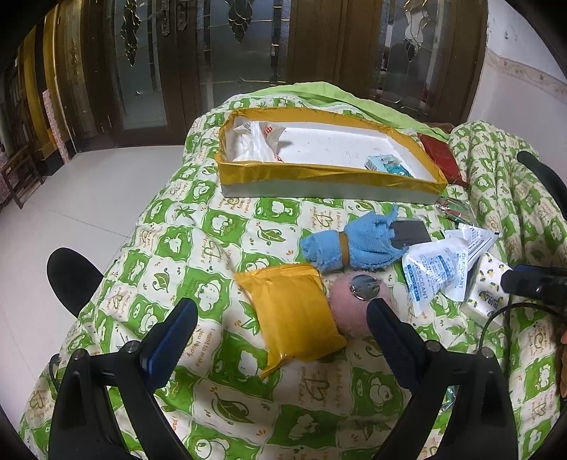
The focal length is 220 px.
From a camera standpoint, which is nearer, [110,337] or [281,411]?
[281,411]

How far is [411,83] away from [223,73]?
985 millimetres

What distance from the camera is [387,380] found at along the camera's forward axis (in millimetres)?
120

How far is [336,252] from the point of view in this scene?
0.15m

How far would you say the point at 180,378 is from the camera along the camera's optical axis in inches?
4.05

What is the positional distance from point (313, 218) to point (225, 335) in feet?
0.46

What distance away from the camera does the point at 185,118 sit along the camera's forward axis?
1134 millimetres

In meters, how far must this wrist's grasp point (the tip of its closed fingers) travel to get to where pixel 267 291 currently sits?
0.02

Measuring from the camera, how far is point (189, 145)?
0.40 metres

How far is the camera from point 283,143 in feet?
1.02

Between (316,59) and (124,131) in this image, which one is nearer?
(316,59)

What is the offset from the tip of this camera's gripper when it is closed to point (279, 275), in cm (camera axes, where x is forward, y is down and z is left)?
(2.5, -0.8, 0.2)

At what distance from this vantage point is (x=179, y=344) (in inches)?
3.13

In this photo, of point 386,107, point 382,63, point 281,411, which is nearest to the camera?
point 281,411

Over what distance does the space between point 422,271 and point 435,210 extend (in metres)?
0.14

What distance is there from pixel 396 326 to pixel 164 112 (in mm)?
1583

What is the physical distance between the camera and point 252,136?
0.23 meters

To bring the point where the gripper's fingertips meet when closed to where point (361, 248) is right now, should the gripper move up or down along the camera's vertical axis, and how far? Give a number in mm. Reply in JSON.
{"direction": "up", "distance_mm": 27}

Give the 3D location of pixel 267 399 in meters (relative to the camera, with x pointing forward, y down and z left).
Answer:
(0.107, 0.099, 0.009)

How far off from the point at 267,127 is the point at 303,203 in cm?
12.2

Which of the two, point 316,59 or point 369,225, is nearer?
point 369,225

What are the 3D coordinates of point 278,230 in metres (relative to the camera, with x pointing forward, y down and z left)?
(0.201, -0.007, 0.004)

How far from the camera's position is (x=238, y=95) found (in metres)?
0.39

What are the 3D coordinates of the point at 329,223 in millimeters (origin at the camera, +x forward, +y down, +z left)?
(213, -14, -46)

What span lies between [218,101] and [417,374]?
1354mm

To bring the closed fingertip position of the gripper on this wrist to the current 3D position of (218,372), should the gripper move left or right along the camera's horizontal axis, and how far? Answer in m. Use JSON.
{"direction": "left", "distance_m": 0.041}

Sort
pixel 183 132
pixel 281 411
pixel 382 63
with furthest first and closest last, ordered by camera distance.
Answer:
pixel 183 132 → pixel 382 63 → pixel 281 411
